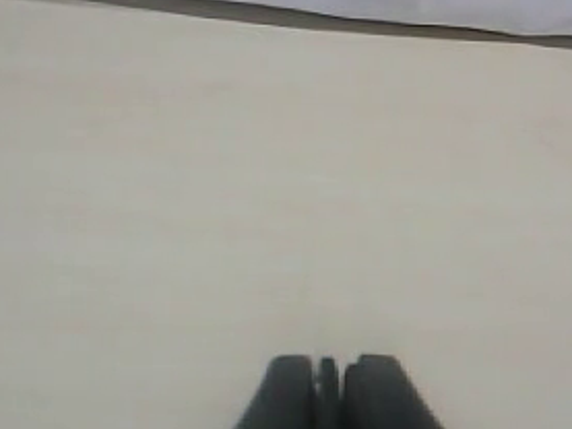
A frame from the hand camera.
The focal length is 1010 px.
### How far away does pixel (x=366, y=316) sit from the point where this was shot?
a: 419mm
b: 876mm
a

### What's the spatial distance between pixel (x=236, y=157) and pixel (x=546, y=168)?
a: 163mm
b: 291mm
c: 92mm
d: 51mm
a

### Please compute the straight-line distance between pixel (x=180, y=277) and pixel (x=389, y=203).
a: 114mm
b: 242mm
a

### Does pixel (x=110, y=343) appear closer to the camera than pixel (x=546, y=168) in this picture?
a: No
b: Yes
b

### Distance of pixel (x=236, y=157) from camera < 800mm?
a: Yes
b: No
a

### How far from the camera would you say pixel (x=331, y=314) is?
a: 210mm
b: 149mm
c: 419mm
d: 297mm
c

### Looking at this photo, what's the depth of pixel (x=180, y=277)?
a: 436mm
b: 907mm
a

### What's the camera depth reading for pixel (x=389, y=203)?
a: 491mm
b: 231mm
a

